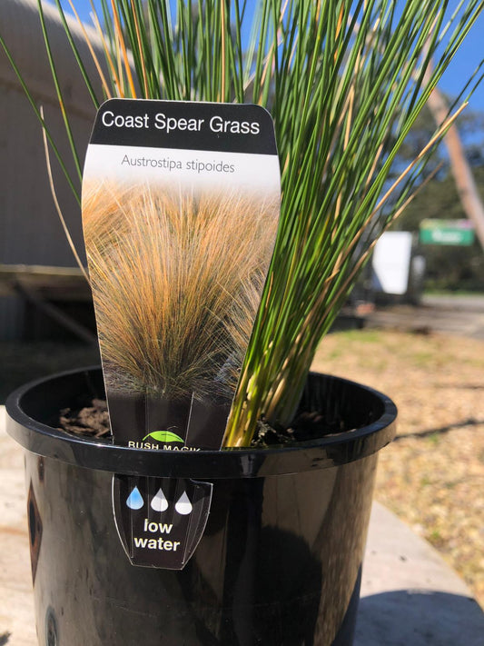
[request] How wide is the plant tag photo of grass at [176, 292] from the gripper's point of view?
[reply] Something like 0.063 m.
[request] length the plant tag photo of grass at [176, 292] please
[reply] That's around 0.174 m.
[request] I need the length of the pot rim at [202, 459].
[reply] It's 0.142 m long.
